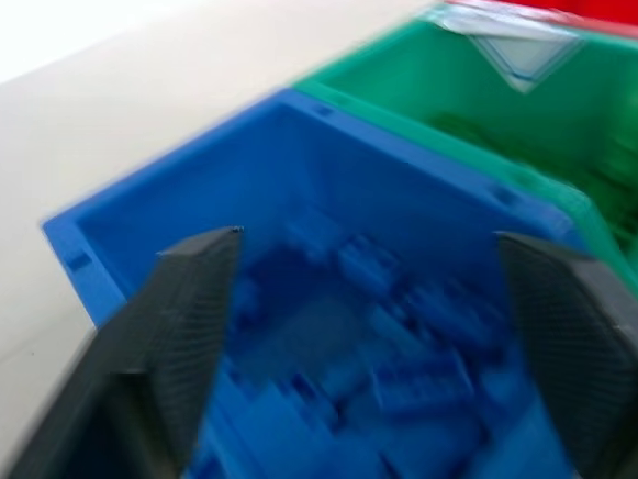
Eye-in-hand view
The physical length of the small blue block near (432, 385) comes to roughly 36 millimetres.
